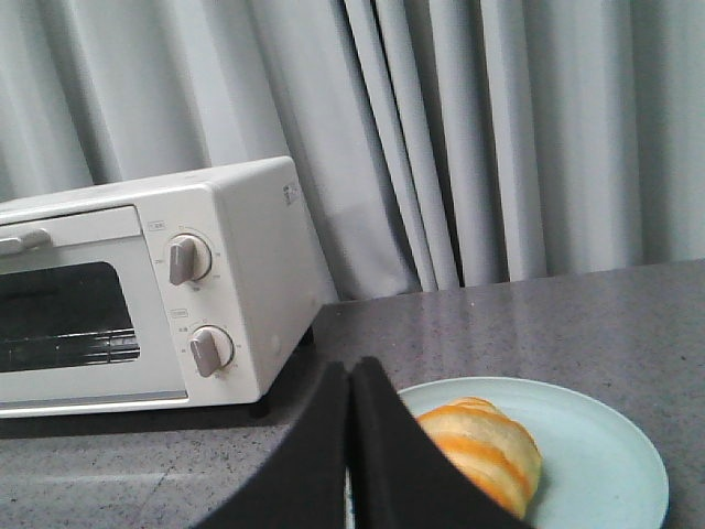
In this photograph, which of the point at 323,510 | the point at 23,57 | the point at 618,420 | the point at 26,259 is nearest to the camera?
the point at 323,510

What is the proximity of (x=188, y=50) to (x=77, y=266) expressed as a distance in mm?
352

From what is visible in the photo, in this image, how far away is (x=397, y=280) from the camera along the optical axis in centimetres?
73.9

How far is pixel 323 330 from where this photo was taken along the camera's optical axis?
0.627m

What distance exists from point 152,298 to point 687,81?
617 mm

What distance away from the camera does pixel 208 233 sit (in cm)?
39.8

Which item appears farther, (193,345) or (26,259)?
(26,259)

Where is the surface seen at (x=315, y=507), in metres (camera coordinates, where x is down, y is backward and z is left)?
(0.030, -0.064, 0.005)

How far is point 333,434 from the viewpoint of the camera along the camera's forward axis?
8.3 cm

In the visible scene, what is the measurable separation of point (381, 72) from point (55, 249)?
1.370 ft

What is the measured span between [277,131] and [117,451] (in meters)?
0.421

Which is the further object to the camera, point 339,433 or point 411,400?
point 411,400

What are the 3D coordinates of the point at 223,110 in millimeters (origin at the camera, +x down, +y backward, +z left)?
(-180, -686, 169)

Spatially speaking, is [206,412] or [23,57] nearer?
[206,412]

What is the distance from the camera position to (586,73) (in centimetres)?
63.4

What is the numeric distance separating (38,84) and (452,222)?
0.577 metres

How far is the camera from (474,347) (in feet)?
1.711

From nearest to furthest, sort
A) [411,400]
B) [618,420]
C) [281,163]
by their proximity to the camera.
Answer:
[618,420] → [411,400] → [281,163]

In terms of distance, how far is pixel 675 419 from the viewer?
0.363 meters

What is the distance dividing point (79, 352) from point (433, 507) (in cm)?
48.6

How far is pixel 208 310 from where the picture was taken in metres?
0.414

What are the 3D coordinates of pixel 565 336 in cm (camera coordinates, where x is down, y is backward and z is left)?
(7.9, -51.1, -19.7)

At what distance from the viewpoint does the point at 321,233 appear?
756 mm
